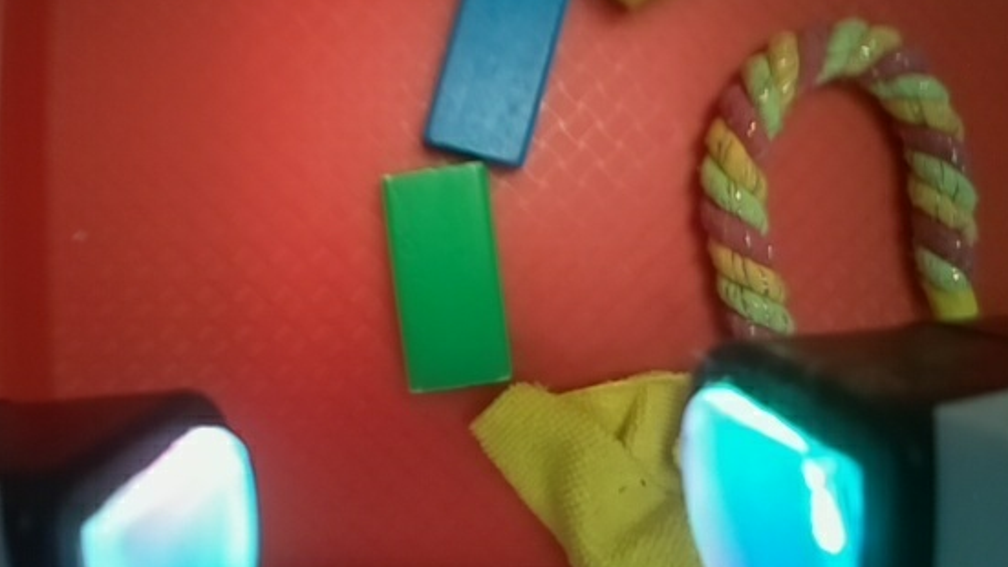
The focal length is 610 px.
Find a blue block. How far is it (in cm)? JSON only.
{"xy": [502, 50], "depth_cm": 16.1}
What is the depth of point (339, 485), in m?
0.17
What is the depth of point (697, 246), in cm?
17.9
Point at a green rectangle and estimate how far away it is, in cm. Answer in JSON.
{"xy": [447, 278], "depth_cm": 16.0}
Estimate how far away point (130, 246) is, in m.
0.17
